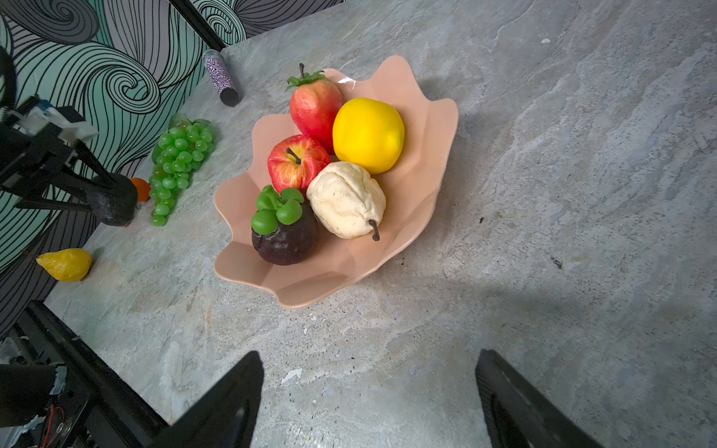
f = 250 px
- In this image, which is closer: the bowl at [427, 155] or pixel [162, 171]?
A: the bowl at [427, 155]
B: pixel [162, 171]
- A
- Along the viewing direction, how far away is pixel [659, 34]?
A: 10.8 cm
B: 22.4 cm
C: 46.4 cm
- B
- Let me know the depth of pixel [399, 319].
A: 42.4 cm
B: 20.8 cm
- B
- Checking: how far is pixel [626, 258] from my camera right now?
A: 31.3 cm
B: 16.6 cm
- B
